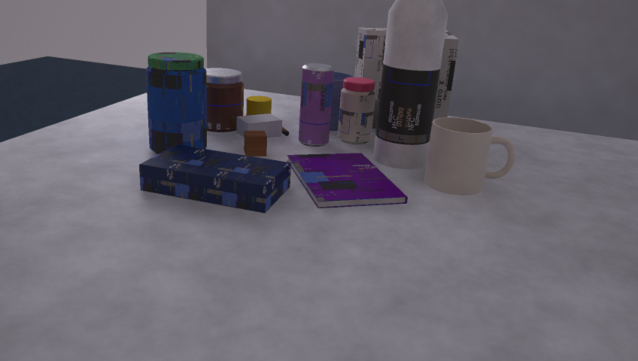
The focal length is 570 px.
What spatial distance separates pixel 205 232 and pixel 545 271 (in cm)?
37.5

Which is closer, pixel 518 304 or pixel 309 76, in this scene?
pixel 518 304

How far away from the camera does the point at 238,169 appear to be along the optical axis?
0.734 meters

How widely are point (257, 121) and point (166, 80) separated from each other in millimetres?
202

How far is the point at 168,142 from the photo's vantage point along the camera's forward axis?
85.6 cm

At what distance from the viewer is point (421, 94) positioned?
2.784ft

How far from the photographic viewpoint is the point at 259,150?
898 mm

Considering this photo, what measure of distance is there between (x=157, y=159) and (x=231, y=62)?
811mm

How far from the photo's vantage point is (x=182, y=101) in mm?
836

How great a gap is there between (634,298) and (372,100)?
52.8 cm

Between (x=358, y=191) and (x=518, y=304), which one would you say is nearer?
(x=518, y=304)

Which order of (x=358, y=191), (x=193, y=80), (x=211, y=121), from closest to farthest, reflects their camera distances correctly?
1. (x=358, y=191)
2. (x=193, y=80)
3. (x=211, y=121)

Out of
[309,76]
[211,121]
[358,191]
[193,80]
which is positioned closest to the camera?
[358,191]

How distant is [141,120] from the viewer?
3.429 ft

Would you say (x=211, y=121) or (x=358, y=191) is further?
(x=211, y=121)

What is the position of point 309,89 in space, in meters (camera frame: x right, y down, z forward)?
(-0.015, -0.150, 0.930)

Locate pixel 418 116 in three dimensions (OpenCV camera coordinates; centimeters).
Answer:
(15.2, -9.7, 86.1)

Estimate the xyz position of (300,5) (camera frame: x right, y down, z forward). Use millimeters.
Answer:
(-46, -434, 1404)

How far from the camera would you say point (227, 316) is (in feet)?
1.630

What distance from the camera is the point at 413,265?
60.4cm

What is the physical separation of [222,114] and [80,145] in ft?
0.776

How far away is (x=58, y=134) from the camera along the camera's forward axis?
939 millimetres

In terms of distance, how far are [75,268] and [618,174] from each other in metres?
0.833
